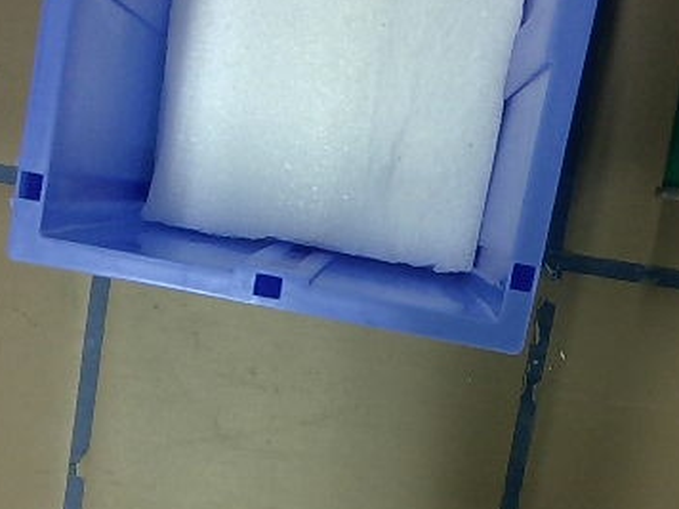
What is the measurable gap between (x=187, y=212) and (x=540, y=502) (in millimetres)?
246

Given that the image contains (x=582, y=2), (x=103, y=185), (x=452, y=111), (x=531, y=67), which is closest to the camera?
(x=582, y=2)

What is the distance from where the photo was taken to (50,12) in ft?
1.11

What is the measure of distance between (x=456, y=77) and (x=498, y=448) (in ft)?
0.66

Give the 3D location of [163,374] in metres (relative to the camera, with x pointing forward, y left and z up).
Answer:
(0.483, 0.096, -0.066)

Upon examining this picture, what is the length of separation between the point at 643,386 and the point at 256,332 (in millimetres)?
212

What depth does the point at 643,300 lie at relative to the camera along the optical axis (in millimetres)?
469

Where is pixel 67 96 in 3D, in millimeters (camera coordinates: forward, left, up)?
(349, 104, 60)

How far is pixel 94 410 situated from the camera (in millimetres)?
486

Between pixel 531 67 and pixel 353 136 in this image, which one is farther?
pixel 353 136

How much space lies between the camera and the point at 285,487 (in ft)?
1.59

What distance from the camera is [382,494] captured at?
48.1 cm

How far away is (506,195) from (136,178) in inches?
7.27

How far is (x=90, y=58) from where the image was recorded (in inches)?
14.29

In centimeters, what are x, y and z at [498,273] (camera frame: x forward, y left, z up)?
(35.7, -6.5, -0.8)

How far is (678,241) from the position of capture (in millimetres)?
466

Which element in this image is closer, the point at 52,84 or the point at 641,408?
the point at 52,84

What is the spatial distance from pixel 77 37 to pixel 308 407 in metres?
0.23

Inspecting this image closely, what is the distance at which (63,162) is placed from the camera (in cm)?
35.4

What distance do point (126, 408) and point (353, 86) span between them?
213 mm

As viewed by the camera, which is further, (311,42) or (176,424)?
(176,424)

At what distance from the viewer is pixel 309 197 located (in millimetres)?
442

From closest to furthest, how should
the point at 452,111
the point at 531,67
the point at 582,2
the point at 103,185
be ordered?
the point at 582,2 < the point at 531,67 < the point at 103,185 < the point at 452,111
